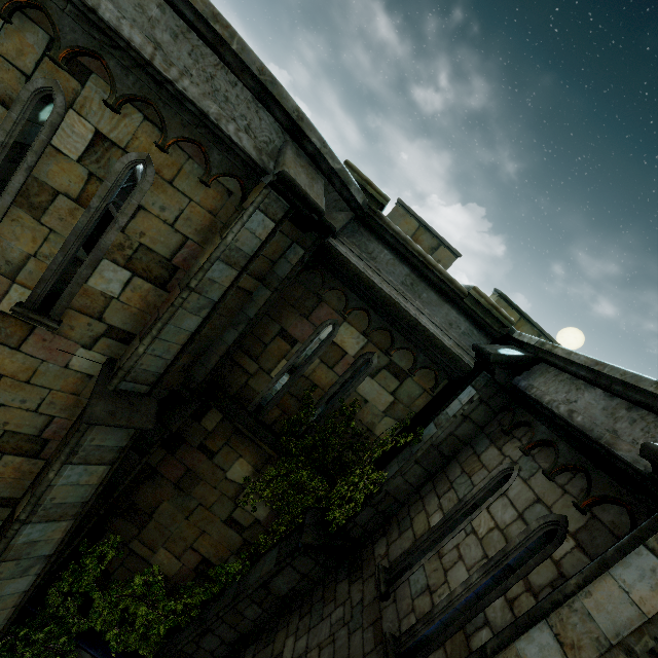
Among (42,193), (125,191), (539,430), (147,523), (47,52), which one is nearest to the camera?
(47,52)

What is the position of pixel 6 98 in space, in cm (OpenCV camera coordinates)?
(-344, -246, 351)

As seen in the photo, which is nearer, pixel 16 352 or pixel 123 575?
pixel 16 352

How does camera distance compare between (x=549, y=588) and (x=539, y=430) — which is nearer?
(x=549, y=588)

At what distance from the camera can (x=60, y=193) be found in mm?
3885

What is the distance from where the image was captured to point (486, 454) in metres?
4.92

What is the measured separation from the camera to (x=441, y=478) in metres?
5.38

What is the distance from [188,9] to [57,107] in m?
1.76

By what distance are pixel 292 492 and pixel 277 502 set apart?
469mm

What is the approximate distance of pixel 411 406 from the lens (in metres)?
6.43

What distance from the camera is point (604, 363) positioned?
3865mm

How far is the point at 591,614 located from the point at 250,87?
566 cm

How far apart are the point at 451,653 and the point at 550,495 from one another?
1.94 meters

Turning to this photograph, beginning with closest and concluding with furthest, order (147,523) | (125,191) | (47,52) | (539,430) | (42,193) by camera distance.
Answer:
(47,52), (42,193), (539,430), (125,191), (147,523)

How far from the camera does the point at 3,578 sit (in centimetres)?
530

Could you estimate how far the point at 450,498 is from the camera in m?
4.90

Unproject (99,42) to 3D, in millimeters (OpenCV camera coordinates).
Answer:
(-2371, -2954, 3395)

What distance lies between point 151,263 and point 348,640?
5.90 metres

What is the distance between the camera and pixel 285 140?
4.23 metres

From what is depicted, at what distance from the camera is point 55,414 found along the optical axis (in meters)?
5.08

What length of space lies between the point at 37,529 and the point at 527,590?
22.7 ft

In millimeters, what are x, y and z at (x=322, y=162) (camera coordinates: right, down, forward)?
(-93, -2303, 4562)

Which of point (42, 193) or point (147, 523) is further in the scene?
point (147, 523)
